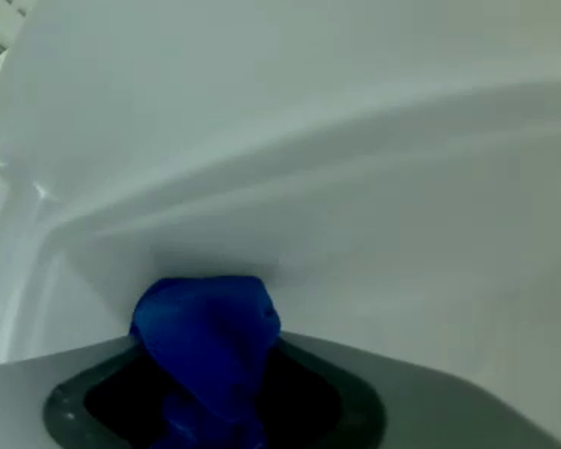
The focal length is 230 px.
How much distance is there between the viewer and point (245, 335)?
0.271 feet

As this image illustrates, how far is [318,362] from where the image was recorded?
0.245 feet

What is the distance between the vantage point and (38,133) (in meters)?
0.053

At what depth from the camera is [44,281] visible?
57 millimetres

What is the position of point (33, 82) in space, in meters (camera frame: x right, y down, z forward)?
(-0.074, -0.048, 0.037)

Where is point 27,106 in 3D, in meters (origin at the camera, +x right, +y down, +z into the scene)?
(-0.085, -0.044, 0.042)

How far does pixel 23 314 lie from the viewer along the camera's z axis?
0.148 feet

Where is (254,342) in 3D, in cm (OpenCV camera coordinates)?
(-0.8, 4.6, 8.3)

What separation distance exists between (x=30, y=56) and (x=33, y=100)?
0.059 feet

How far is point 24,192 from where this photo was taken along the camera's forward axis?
6.3 centimetres

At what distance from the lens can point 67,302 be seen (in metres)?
0.062

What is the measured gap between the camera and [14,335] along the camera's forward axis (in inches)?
1.57

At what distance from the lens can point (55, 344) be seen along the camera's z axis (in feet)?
0.173
